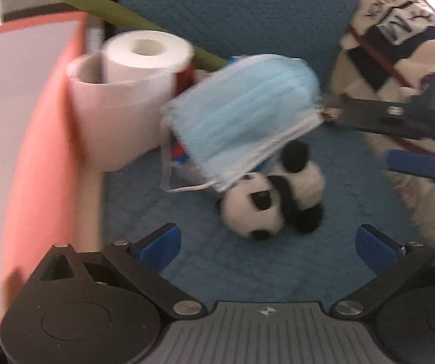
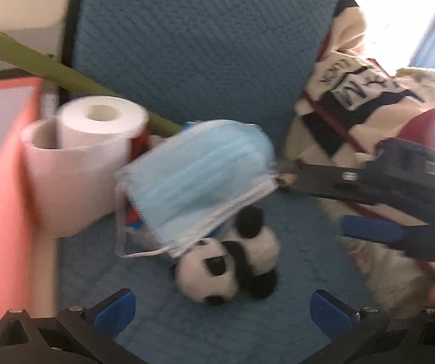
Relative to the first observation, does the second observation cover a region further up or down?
up
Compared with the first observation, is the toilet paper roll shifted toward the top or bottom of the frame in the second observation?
bottom
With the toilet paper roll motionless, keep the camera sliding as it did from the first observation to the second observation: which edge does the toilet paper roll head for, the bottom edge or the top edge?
the bottom edge
